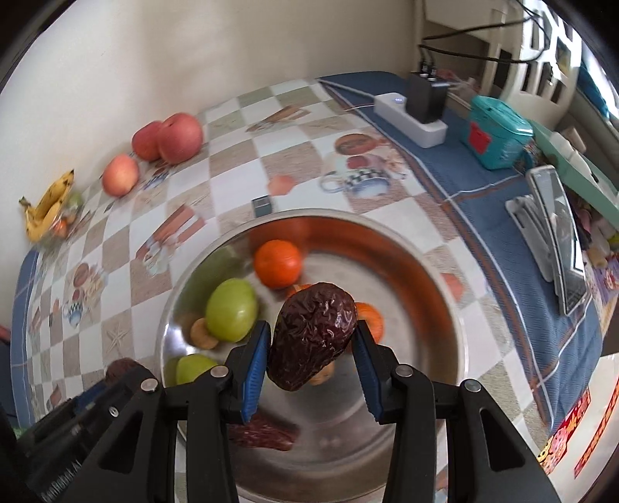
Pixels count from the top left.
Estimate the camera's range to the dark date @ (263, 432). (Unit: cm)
13.1
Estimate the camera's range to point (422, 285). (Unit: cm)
16.1
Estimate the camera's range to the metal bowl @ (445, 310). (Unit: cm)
14.5
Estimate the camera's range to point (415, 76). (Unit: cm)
19.3
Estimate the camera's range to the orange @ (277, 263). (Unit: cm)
17.5
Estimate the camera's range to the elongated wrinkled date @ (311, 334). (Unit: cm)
9.9
